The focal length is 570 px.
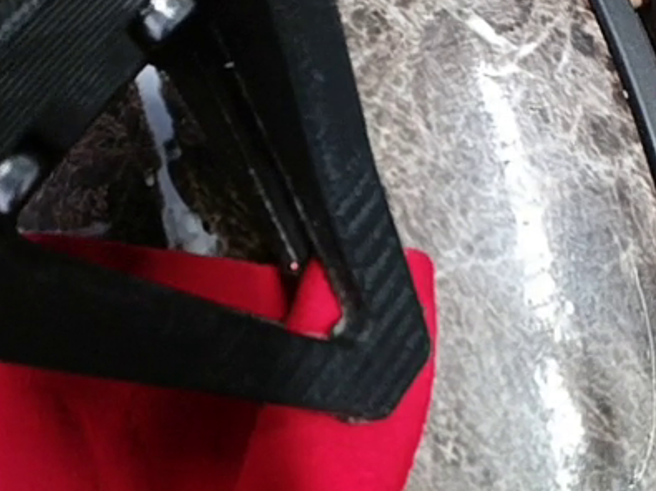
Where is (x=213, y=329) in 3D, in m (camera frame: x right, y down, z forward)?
(-0.013, 0.009, 0.062)

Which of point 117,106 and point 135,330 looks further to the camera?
point 117,106

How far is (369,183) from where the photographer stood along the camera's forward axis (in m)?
0.07

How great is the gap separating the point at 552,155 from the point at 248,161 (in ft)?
0.20

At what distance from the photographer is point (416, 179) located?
107mm

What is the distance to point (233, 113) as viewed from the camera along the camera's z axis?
0.07m

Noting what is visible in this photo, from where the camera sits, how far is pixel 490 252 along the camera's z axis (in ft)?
0.34

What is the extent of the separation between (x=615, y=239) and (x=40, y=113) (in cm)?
9.9

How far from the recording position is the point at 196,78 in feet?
0.24

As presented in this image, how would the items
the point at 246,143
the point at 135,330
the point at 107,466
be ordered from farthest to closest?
the point at 107,466
the point at 246,143
the point at 135,330

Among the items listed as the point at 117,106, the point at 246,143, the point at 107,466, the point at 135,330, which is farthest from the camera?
the point at 117,106

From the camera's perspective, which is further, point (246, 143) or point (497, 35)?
point (497, 35)

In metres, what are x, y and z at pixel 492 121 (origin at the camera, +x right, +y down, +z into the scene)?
(0.032, -0.024, 0.108)

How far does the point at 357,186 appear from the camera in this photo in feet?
0.23

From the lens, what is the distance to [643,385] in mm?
95

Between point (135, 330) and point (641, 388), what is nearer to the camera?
point (135, 330)

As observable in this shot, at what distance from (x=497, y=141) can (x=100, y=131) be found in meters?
0.08

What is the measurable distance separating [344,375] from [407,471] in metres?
0.03

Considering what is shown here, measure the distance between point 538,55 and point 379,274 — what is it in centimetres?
6.6

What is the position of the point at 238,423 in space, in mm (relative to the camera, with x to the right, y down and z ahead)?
(-16, 31, 96)

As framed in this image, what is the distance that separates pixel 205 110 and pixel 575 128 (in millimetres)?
72

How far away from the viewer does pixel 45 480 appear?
0.10m

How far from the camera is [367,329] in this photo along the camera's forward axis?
0.256 feet
